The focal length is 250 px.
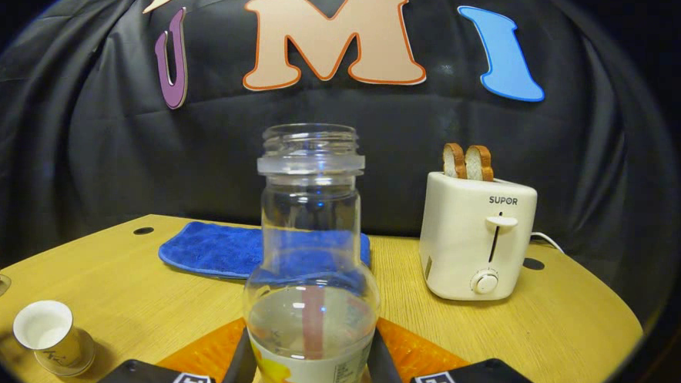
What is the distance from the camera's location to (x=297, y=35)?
41.2cm

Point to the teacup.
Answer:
(50, 337)

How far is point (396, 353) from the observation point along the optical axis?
0.295 feet

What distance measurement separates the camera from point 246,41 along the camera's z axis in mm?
432

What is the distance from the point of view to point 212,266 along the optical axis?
29.1cm

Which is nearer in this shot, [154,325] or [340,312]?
[340,312]

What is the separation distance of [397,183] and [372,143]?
0.324ft

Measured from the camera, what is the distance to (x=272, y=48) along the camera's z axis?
42.8 cm

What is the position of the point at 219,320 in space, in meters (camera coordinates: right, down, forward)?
(-0.126, 0.153, 0.203)

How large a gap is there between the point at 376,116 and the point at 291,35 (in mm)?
273

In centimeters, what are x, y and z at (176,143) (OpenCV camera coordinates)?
(-42.5, -15.5, 53.2)

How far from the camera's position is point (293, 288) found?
0.087m

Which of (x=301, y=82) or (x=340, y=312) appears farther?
(x=301, y=82)

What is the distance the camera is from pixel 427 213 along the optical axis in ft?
1.212

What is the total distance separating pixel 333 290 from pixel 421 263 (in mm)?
310

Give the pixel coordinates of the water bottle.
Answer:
(311, 330)

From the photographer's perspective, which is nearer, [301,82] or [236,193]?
[301,82]

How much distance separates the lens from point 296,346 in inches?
3.03

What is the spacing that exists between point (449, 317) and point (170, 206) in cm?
73.3
